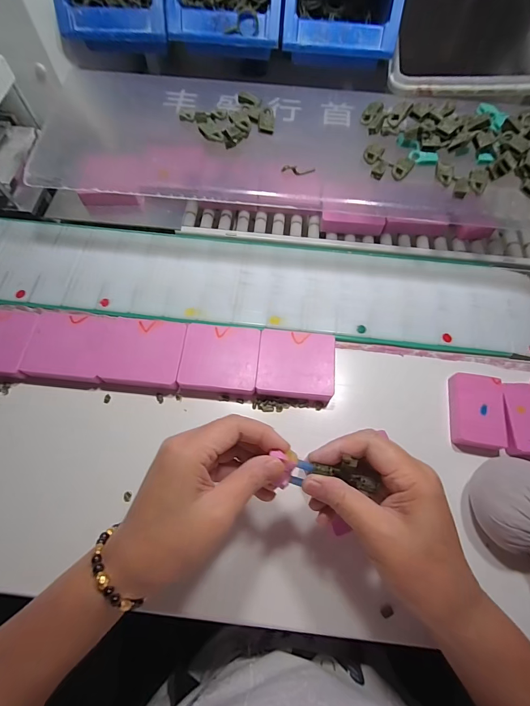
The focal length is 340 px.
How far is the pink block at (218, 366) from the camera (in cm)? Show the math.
Opposite edges: (181, 356), (258, 364)
Physical size ~ 7.9 cm
Size in pixels = sqrt((258 - 181)**2 + (364 - 356)**2) = 77 px
Distance = focal length * physical size / size in pixels = 340 * 7.9 / 77 = 34.9 cm
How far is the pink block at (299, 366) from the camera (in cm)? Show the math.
Opposite edges: (257, 367), (334, 367)
Physical size ~ 8.0 cm
Size in pixels = 334 - 257 = 77 px
Distance = focal length * physical size / size in pixels = 340 * 8.0 / 77 = 35.3 cm
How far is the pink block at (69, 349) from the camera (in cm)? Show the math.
Opposite edges: (27, 348), (102, 358)
Physical size ~ 7.8 cm
Size in pixels = sqrt((102 - 27)**2 + (358 - 348)**2) = 76 px
Distance = focal length * physical size / size in pixels = 340 * 7.8 / 76 = 34.9 cm
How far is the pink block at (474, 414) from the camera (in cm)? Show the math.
Opposite edges: (477, 374), (477, 454)
Physical size ~ 7.8 cm
Size in pixels = 454 - 374 = 80 px
Distance = focal length * physical size / size in pixels = 340 * 7.8 / 80 = 33.1 cm
